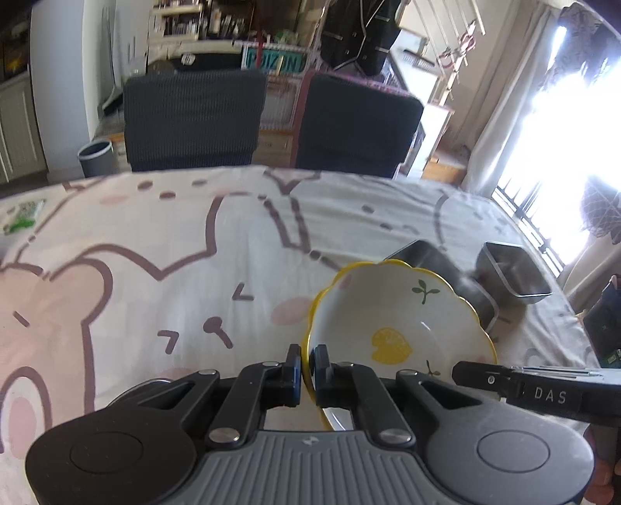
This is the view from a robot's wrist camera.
The segment joining the spot at pixel 509,136 and the cartoon-print cloth at 155,253 has a length of 286.7 centimetres.
Out of the spot at pixel 421,147 and the white ceramic bowl at 400,323, closest to the camera is the white ceramic bowl at 400,323.
From the viewpoint of this photo, the cartoon-print cloth at 155,253 is 30.4 centimetres away.
